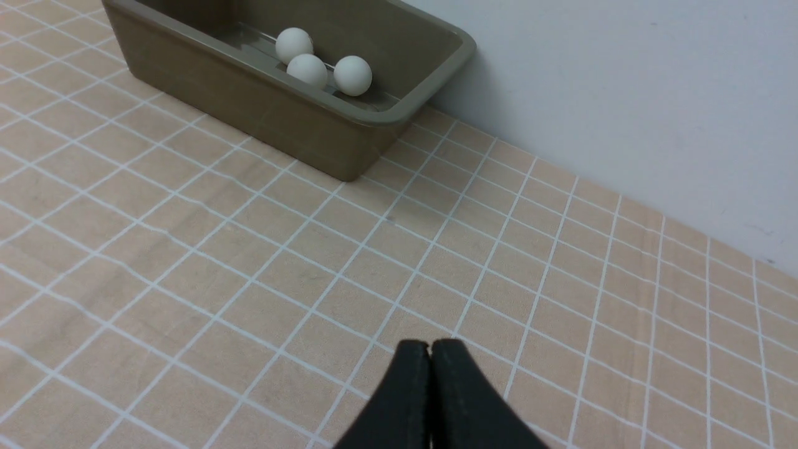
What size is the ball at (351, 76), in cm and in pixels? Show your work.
True span ≈ 3.9 cm
Edges: (339, 89), (366, 62)
Span in the image = √((366 - 339)² + (89 - 62)²) = 38 px
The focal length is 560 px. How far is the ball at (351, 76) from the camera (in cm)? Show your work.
Depth = focal length · true span / span in the image = 560 · 3.9 / 38 = 57.5 cm
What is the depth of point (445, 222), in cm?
49.6
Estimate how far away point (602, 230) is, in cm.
54.4
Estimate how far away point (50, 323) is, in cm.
34.2
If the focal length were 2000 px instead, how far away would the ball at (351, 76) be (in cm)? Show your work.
Depth = focal length · true span / span in the image = 2000 · 3.9 / 38 = 205.3 cm
